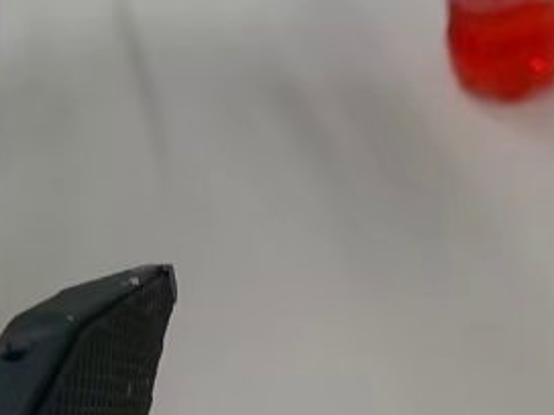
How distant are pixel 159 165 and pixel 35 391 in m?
0.361

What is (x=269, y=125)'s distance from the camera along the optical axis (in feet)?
1.428

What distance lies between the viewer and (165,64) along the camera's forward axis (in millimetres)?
487

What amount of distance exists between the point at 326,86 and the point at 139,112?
10.6cm

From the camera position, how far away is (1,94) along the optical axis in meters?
0.490

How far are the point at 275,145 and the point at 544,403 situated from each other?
194mm

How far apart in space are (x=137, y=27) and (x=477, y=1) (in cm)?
23.4

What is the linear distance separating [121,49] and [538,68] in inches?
9.96

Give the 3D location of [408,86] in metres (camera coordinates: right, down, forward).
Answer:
(0.074, -0.068, 0.442)

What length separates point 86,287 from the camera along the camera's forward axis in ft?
0.299

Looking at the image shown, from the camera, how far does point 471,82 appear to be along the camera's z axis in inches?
16.34

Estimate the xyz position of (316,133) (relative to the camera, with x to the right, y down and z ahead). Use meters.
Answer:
(0.022, -0.040, 0.427)

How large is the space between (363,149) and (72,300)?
33.7 centimetres

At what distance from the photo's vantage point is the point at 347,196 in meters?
0.391

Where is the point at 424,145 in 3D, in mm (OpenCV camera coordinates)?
(77, -32, 409)

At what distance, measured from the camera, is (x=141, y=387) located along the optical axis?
0.308 ft

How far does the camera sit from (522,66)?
397 mm

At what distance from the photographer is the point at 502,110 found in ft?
1.377
